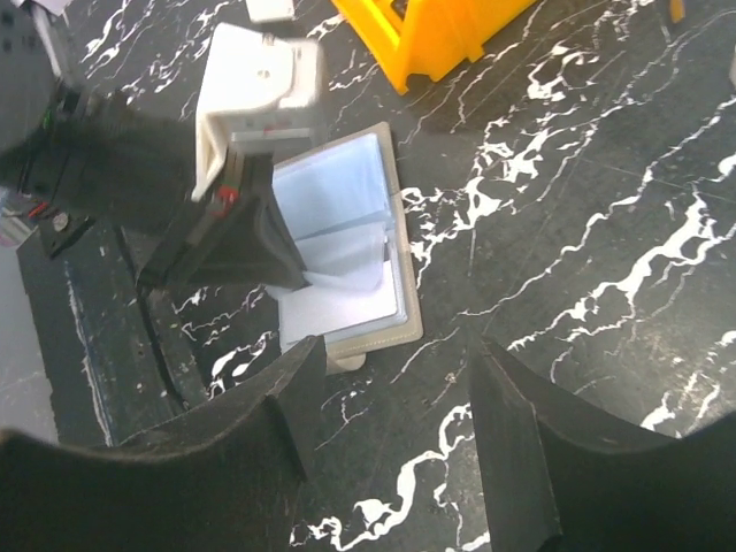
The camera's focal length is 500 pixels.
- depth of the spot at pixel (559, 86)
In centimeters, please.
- around 30.6 centimeters
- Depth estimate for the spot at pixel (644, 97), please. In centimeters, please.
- around 27.8 centimeters
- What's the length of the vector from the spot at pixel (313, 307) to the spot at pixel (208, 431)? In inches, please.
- around 10.1 inches
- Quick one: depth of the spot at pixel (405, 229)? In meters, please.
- around 0.328 meters
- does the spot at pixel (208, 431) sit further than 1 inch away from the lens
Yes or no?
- yes
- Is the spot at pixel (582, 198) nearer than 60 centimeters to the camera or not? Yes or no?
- yes
